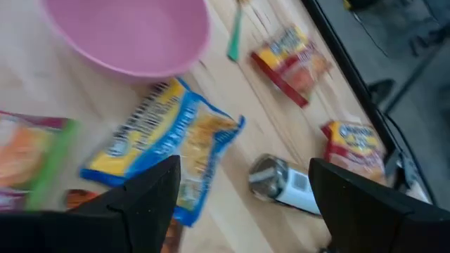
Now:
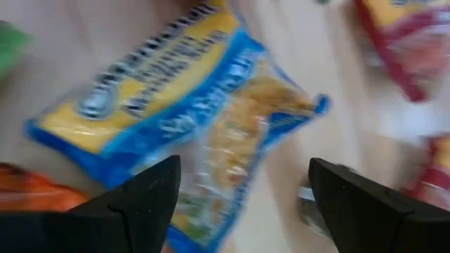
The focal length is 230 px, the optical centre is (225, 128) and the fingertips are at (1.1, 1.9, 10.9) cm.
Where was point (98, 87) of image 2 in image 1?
[117, 139]
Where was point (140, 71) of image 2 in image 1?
[138, 126]
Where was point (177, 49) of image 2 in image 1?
[154, 110]
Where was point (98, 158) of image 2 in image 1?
[122, 178]
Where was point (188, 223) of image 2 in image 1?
[180, 199]
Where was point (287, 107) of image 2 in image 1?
[222, 128]
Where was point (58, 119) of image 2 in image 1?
[98, 161]
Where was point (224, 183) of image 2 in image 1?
[195, 174]
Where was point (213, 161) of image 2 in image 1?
[186, 163]
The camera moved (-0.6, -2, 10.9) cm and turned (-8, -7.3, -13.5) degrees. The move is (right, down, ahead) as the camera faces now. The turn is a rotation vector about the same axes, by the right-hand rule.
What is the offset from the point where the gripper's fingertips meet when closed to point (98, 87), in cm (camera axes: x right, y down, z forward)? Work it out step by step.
Match in image 1: (117, 139)
Lens distortion: small
Without the rotation = (117, 139) rotated by (8, 7.3, 13.5) degrees = (154, 86)
Shift in x = 154 - 98 = 56 px
Pixels from centre = 154 - 225 = -71 px
Depth = (focal length * move right - pixels from centre * move ahead) / shift = (230 * (-0.6) - (-71) * 10.9) / 56 = (-138 - (-773.9)) / 56 = 635.9 / 56 = 11.4 cm
Right of the camera = (x - centre x) * depth / focal length = (98 - 225) * 11.4 / 230 = -6.3 cm
Down from the camera = (y - centre y) * depth / focal length = (87 - 128) * 11.4 / 230 = -2.0 cm
From the fingertips = (right, down, depth) - fingertips = (-6.3, -2.0, 11.4) - (1.1, 1.9, 10.9) = (-7.4, -3.9, 0.5) cm
Would closing now pinch that exact spot? no
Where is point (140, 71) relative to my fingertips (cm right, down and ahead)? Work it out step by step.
Match in image 1: (138, 126)
Lens distortion: small
Without the rotation = (138, 126) rotated by (8, 7.3, 13.5) degrees = (175, 78)
Shift in x = 175 - 140 = 35 px
Pixels from centre = 175 - 225 = -50 px
Depth = (focal length * move right - pixels from centre * move ahead) / shift = (230 * (-0.6) - (-50) * 10.9) / 35 = (-138 - (-545)) / 35 = 407 / 35 = 11.6 cm
Right of the camera = (x - centre x) * depth / focal length = (140 - 225) * 11.6 / 230 = -4.3 cm
Down from the camera = (y - centre y) * depth / focal length = (71 - 128) * 11.6 / 230 = -2.9 cm
From the fingertips = (right, down, depth) - fingertips = (-4.3, -2.9, 11.6) - (1.1, 1.9, 10.9) = (-5.4, -4.8, 0.7) cm
Would closing now pinch that exact spot? no
